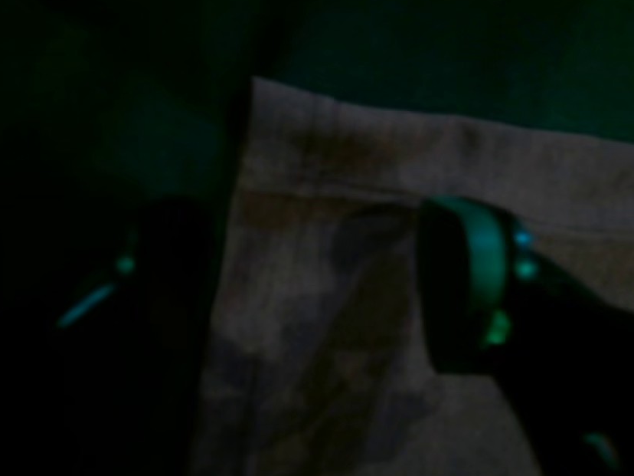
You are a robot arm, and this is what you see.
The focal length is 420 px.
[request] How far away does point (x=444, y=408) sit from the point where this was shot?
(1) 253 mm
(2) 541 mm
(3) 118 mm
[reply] 3
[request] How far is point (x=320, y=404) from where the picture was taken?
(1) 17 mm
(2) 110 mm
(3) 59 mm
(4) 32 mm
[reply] 2
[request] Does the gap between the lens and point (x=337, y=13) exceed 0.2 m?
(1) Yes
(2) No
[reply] 2
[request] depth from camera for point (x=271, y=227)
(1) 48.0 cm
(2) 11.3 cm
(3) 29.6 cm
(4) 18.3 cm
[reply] 2
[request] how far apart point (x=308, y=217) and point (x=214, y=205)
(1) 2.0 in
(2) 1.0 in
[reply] 2
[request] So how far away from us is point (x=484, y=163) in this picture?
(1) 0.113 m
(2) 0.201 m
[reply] 1
